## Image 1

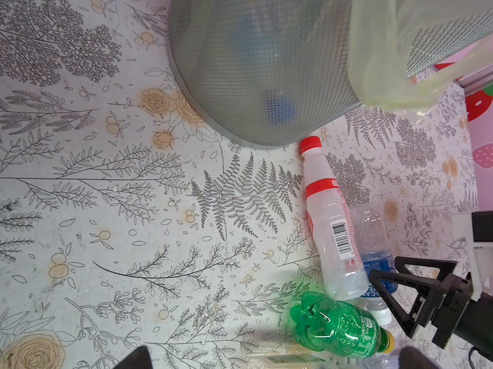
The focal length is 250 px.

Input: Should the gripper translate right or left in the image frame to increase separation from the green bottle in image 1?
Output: left
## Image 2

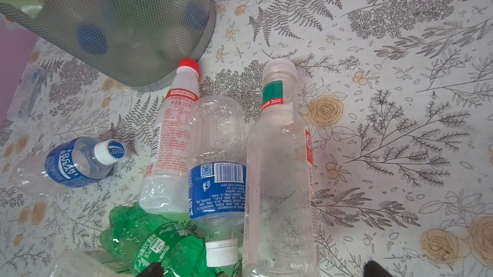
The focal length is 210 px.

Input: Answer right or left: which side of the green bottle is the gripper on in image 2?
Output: right
